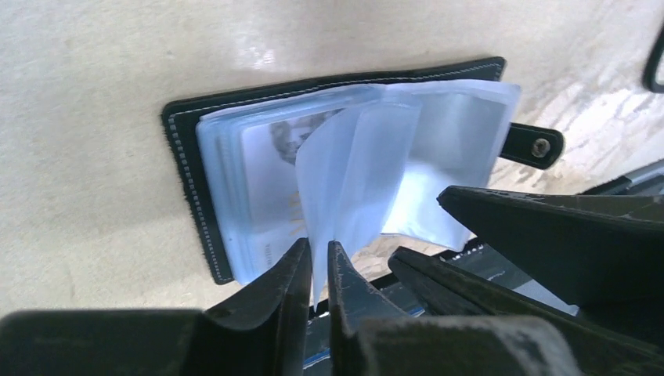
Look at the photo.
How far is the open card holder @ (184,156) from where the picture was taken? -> The camera is 4.9 inches from the open card holder @ (184,156).
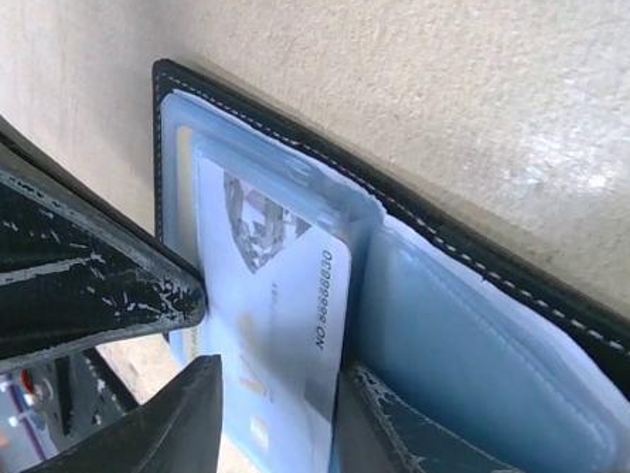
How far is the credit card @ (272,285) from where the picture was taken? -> The camera is 5.7 inches from the credit card @ (272,285).
